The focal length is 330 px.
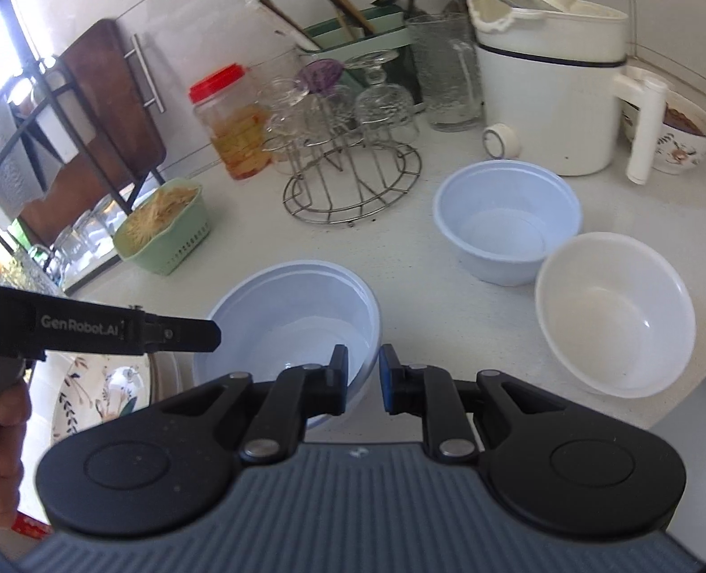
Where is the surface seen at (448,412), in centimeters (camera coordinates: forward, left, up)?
(7.0, -2.1, -2.9)

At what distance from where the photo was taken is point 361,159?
396 millimetres

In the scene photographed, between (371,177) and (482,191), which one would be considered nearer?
(482,191)

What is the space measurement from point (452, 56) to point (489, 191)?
0.181m

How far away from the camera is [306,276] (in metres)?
0.191

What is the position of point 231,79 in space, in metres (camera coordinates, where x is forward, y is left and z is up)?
(0.374, 0.172, 0.286)

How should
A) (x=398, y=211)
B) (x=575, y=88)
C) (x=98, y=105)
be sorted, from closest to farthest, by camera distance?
(x=575, y=88) < (x=398, y=211) < (x=98, y=105)

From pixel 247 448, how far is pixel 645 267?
25.1 centimetres

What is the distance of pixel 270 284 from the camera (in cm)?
19.6

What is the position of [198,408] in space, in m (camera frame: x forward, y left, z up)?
(0.074, 0.040, -0.032)

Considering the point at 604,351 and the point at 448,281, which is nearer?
the point at 604,351

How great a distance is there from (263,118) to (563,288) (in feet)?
1.469

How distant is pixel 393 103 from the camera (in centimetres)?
31.3

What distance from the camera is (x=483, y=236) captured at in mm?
270

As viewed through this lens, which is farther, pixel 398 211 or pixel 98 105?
pixel 98 105

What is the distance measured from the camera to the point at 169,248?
349 mm

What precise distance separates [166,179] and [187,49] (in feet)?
0.840

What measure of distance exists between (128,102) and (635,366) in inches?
26.47

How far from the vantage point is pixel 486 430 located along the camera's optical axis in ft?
0.250

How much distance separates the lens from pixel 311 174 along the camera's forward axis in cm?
41.0

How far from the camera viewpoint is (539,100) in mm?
230

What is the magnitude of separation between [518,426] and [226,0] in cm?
58.2

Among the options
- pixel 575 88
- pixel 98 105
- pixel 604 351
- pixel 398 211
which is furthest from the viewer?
pixel 98 105
